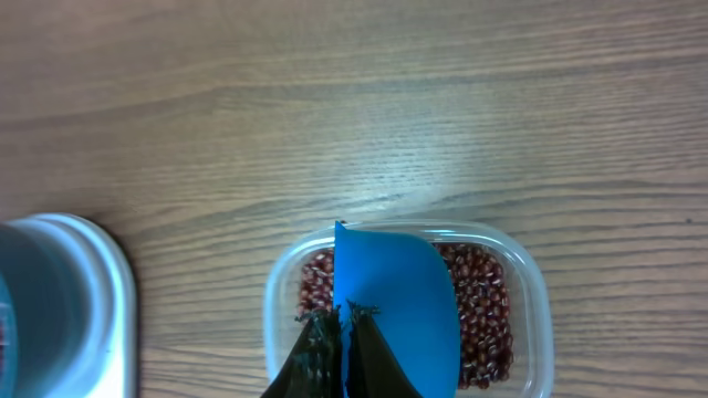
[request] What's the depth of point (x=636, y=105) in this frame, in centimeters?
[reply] 24.8 cm
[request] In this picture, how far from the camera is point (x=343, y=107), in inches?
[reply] 11.2 in
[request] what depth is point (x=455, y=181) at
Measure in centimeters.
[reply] 26.7 cm
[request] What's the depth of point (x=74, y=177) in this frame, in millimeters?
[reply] 328 mm
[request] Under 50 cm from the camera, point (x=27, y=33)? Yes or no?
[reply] yes
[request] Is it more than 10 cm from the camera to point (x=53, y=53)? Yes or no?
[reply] yes
